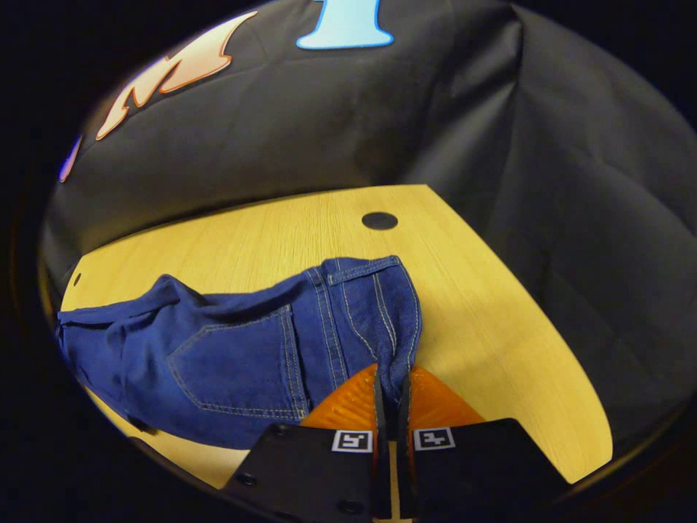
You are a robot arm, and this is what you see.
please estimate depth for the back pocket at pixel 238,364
16.3 centimeters.
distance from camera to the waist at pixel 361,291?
20.4 centimeters.
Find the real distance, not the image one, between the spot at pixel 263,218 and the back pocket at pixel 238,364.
27.1 centimeters.
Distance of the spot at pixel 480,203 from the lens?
48.5 centimeters.
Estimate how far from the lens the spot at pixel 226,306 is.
20.2 centimeters.
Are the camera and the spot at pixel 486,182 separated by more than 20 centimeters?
Yep.
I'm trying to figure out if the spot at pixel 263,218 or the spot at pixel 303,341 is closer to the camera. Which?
The spot at pixel 303,341.
